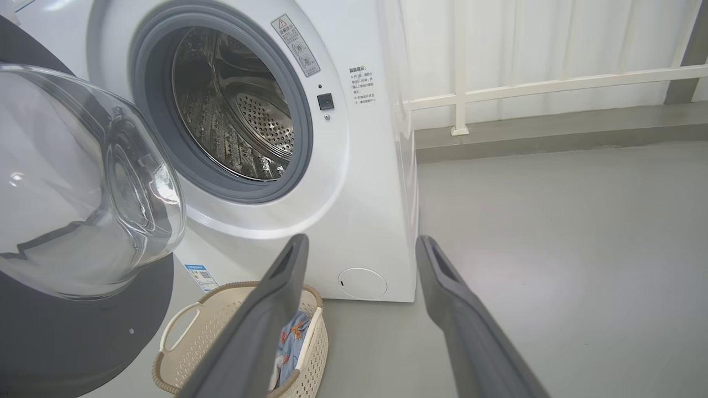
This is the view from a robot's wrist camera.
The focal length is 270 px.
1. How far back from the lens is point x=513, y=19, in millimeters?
1007 mm
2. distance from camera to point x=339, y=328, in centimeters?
61.5 cm
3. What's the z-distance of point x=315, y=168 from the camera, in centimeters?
47.4 cm
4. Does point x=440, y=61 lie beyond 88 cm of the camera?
Yes
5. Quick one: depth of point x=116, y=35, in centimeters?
41.2 cm
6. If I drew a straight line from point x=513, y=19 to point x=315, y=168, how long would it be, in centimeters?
109.4 cm
